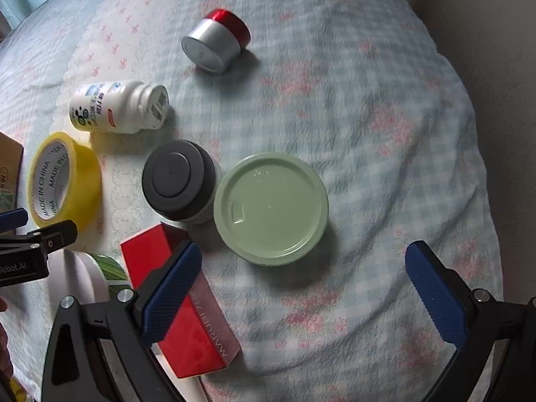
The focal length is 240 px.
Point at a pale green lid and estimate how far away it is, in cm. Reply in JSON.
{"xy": [271, 201], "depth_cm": 14.1}
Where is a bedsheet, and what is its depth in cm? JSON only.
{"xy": [341, 81], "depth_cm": 20.8}
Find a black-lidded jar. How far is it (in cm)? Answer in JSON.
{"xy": [181, 177], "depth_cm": 13.8}
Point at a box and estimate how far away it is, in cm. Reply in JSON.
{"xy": [199, 343], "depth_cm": 11.2}
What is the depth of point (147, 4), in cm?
23.1
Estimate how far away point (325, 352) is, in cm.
14.6
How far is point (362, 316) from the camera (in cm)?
15.6
